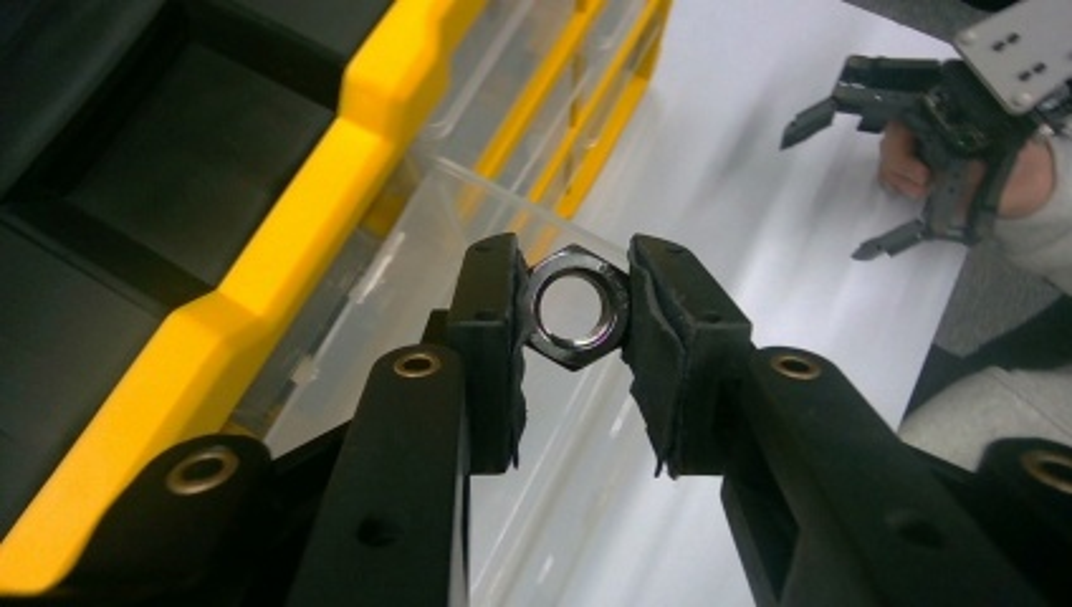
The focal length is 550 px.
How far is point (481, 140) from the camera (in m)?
0.217
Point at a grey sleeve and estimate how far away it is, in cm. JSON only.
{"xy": [1032, 236], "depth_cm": 39.0}
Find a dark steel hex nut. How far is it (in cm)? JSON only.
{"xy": [575, 261], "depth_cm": 11.0}
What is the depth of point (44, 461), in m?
0.110
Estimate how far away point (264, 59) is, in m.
0.136
